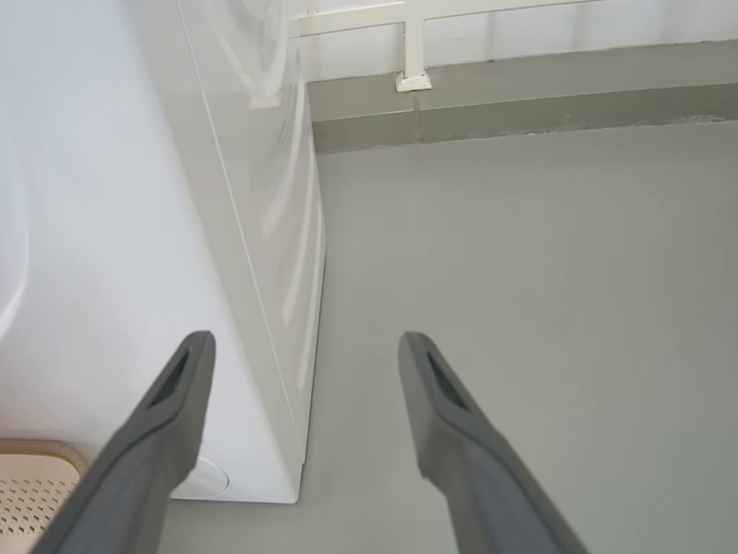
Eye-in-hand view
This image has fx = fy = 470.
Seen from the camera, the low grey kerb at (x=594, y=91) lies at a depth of 103.1 centimetres.
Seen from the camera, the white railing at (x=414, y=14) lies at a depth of 104.6 centimetres.
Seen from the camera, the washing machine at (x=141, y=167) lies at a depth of 19.8 centimetres.
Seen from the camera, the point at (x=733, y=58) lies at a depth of 112.3 centimetres.
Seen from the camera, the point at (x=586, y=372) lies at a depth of 58.0 centimetres.
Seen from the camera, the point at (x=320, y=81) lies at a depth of 121.9 centimetres.
